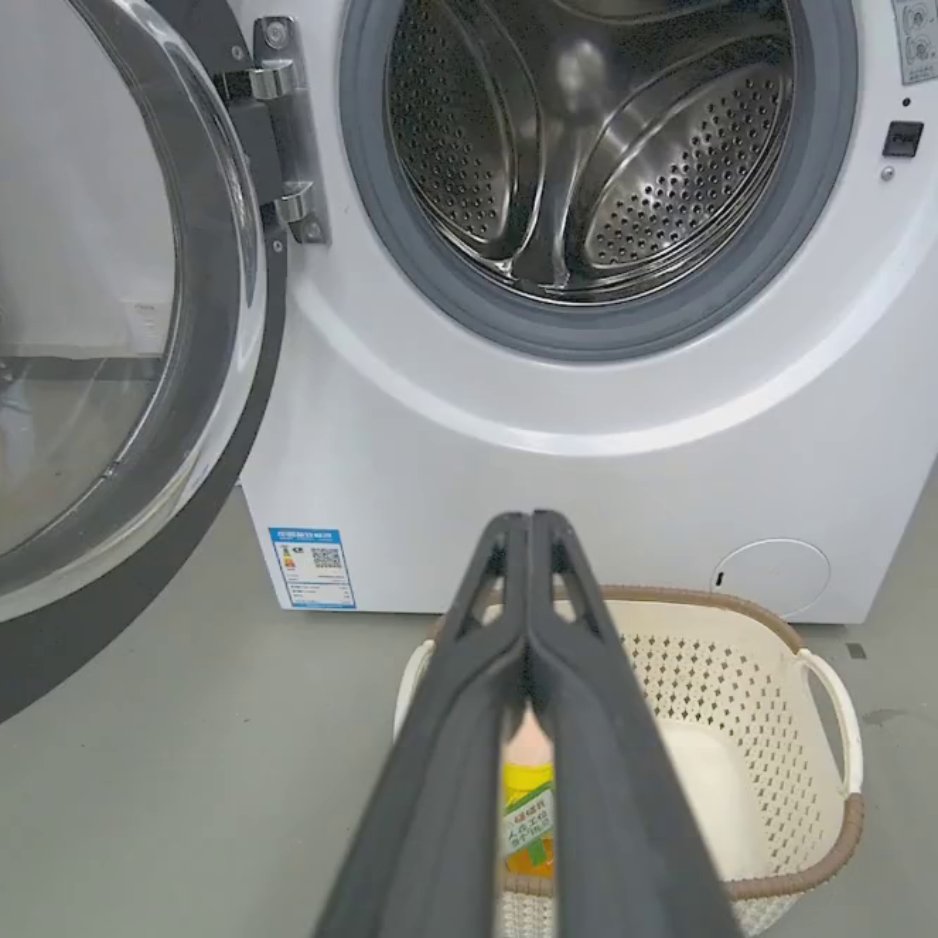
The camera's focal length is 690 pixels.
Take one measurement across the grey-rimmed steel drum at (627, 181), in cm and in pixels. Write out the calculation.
Real size ≈ 33.3 cm
Edges: (355, 181), (834, 181)
Apparent size = 834 - 355 = 479 px
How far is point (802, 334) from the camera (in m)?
0.535
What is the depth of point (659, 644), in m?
0.598
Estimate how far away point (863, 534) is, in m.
0.632
